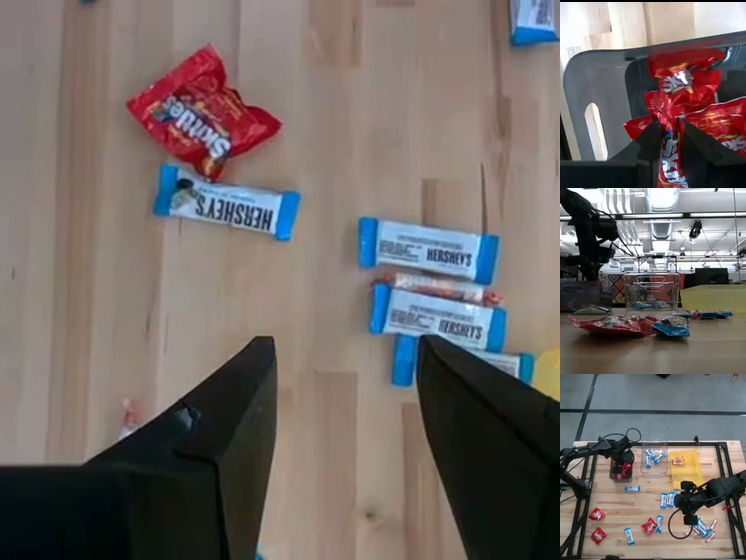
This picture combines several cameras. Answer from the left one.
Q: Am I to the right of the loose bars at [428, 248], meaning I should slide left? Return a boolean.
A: false
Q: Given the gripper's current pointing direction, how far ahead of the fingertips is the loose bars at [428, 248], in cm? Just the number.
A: 23.2
